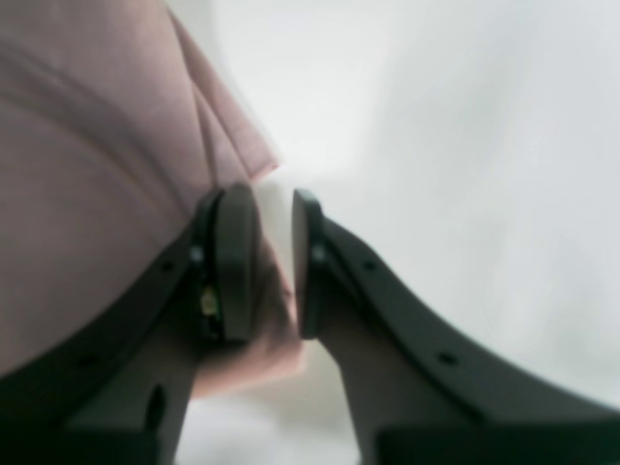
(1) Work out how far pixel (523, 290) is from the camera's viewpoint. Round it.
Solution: roughly 14 cm
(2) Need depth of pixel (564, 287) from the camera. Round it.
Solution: roughly 14 cm
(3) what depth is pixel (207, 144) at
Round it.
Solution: roughly 13 cm
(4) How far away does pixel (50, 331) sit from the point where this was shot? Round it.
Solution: roughly 13 cm
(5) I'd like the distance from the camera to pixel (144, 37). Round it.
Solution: roughly 13 cm
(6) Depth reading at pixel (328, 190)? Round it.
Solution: roughly 14 cm
